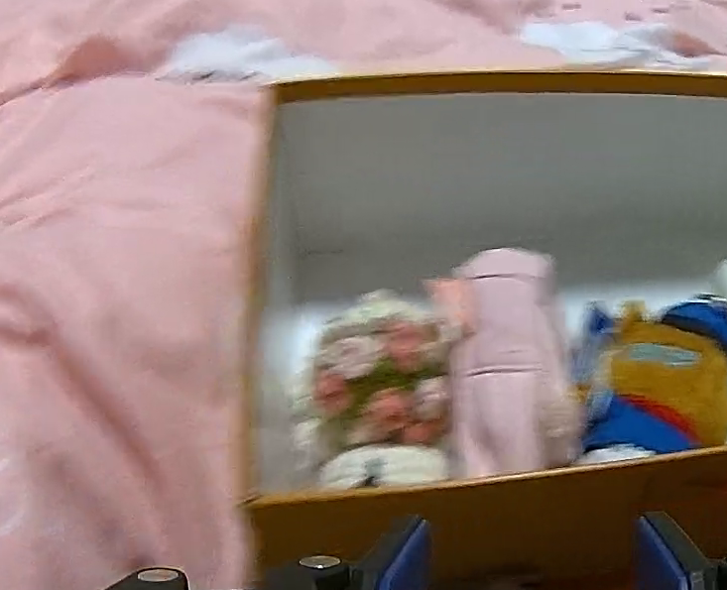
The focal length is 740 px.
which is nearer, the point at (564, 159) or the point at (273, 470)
the point at (273, 470)
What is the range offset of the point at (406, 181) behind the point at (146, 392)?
~11.4 centimeters
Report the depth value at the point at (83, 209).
~34.5 centimeters
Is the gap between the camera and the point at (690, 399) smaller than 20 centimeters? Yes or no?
no
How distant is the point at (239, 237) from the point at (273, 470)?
~13.7 centimeters
